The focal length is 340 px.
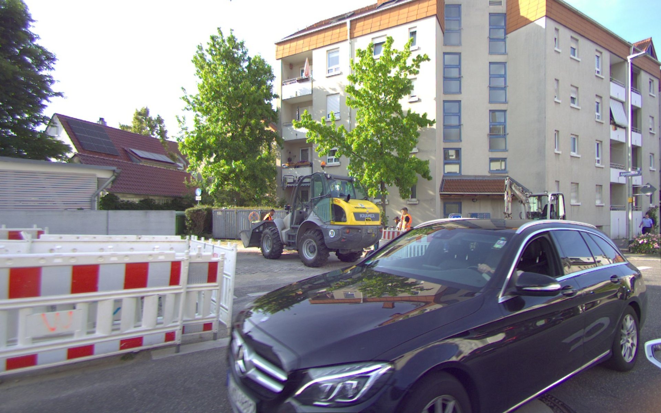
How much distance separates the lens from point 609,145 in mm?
24610

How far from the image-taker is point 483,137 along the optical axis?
20.3 meters

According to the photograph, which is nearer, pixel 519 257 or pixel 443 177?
pixel 519 257

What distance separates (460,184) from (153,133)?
38307 millimetres

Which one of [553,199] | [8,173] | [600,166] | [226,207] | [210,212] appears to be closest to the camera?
[8,173]

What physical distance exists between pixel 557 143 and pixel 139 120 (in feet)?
131

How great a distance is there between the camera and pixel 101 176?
373 inches

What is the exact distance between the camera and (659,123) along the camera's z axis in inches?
1168

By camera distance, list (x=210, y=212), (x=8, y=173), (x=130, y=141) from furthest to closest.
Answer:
(x=130, y=141)
(x=210, y=212)
(x=8, y=173)

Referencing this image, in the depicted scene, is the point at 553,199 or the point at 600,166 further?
the point at 600,166

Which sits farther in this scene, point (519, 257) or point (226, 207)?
point (226, 207)

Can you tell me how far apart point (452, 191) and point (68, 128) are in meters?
29.0

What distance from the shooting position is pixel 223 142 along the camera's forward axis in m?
19.5

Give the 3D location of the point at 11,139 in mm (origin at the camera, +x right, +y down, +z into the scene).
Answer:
(-11180, -2303, 11776)

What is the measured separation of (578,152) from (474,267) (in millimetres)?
21605

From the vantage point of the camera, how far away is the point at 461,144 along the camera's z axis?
20.3 m

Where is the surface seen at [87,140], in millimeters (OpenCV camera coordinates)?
(-19726, -5305, 27291)

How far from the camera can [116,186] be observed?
19834 mm

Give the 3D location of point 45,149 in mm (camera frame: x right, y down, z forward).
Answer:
(-10524, -2087, 12410)

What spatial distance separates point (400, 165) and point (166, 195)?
17435 mm

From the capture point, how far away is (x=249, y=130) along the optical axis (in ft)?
69.0

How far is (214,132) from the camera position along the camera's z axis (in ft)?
63.1

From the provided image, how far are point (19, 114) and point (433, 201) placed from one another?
718 inches
